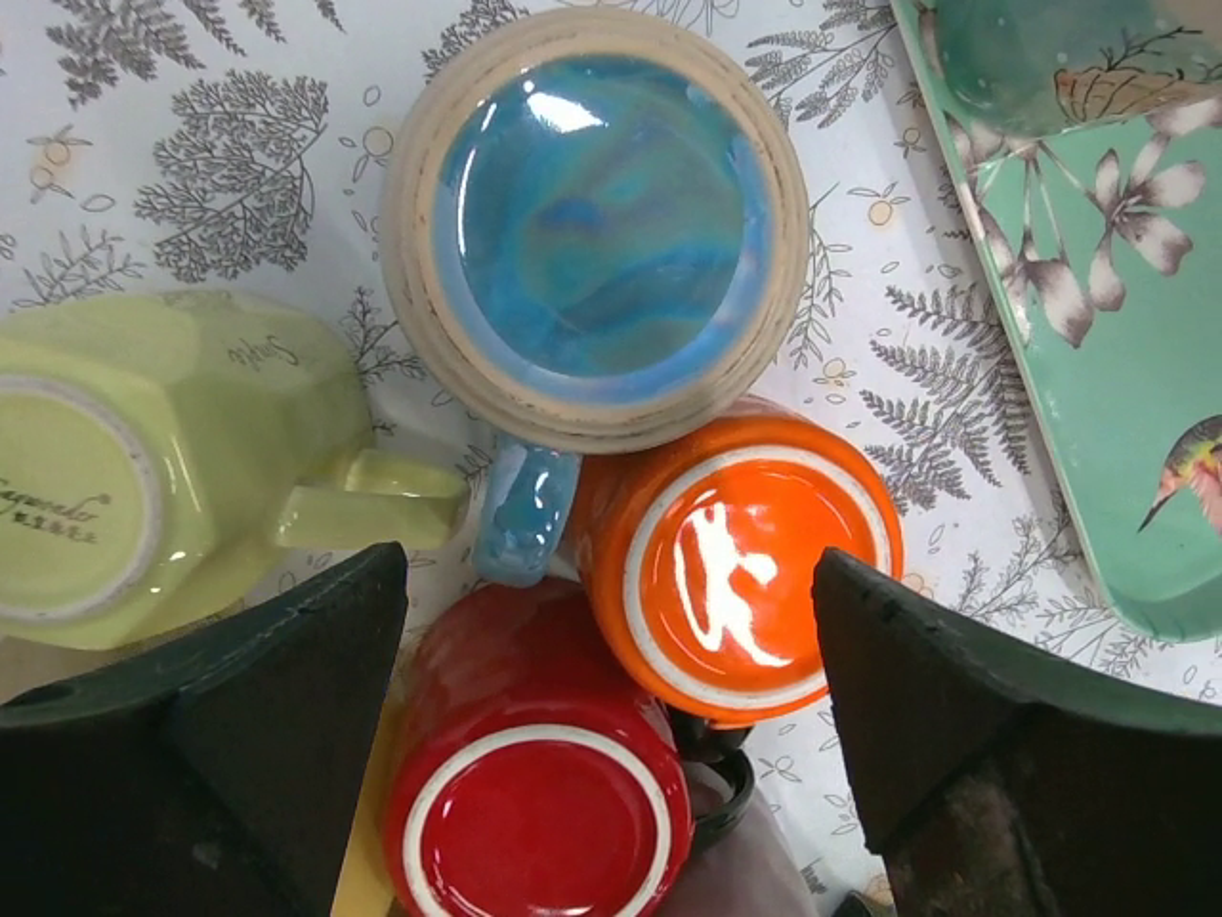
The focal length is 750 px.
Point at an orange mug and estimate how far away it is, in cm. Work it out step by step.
Position in the image: (697, 535)
Edge pixels: (598, 618), (891, 508)
Span in the image = √((891 − 598)² + (618 − 508)²) = 313 px
Actual span ≈ 8.0 cm
Depth = focal length × actual span / span in the image = 750 × 8.0 / 313 = 19.2 cm
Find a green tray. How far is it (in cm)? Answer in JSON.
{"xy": [1093, 220], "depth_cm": 26.5}
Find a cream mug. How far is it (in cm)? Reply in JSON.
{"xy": [188, 430], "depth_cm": 14.3}
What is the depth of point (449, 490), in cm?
22.7
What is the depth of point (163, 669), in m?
0.08
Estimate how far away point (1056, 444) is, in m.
0.27
